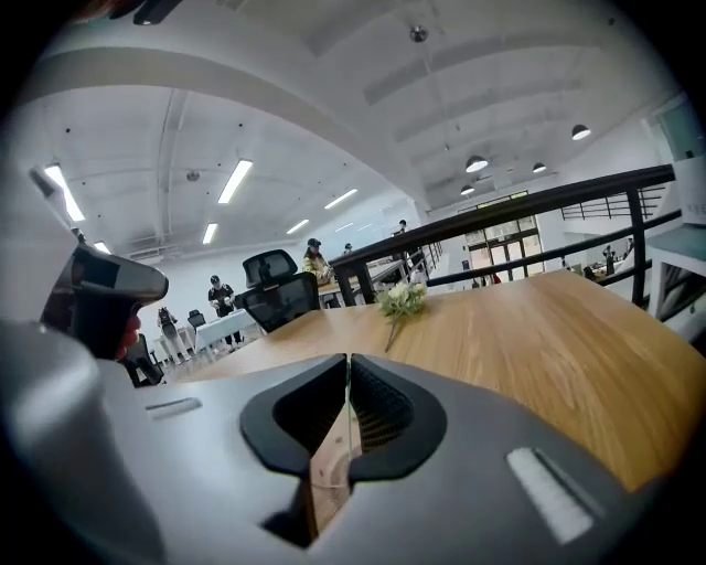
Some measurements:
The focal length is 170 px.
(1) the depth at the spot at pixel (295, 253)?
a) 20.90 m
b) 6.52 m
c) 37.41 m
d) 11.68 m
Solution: b
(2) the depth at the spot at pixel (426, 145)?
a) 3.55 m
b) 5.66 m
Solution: a
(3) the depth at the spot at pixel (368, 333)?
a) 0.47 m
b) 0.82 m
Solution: a
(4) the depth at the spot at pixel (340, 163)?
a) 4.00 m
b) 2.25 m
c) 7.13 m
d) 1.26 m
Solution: a
